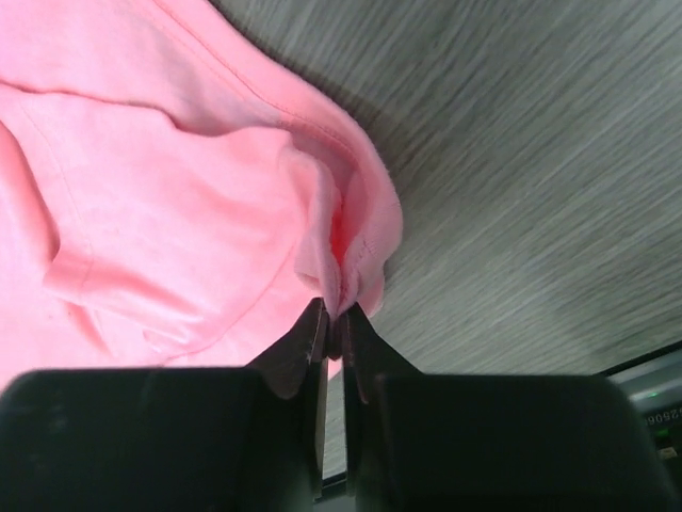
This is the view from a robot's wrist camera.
Input: Camera-to-surface at (591,336) range?
[A] 168 millimetres
[B] 351 millimetres
[C] 80 millimetres
[D] 735 millimetres
Output: [A]
Input: Let me know whether the surface at (573,349) is farther from the camera than 110 millimetres.
[A] Yes
[B] No
Output: [A]
Input: If you stretched a string from the surface at (143,68) straight to the surface at (156,83), how long would it be?
Output: 7 millimetres
Input: What's the distance from my viewpoint to the surface at (240,96)?
[A] 345 millimetres
[B] 78 millimetres
[C] 37 millimetres
[D] 164 millimetres
Output: [D]
Input: The surface at (591,336) and the surface at (573,349): distance?
[A] 10 millimetres
[B] 20 millimetres
Output: [A]
Input: Where along the depth axis is the surface at (662,86), counting from the camera?
[A] 56 millimetres
[B] 116 millimetres
Output: [B]
Input: Estimate, in the real 3D scene, the distance from the surface at (240,96) to the surface at (433,214).
[A] 382 millimetres
[B] 184 millimetres
[C] 89 millimetres
Output: [C]
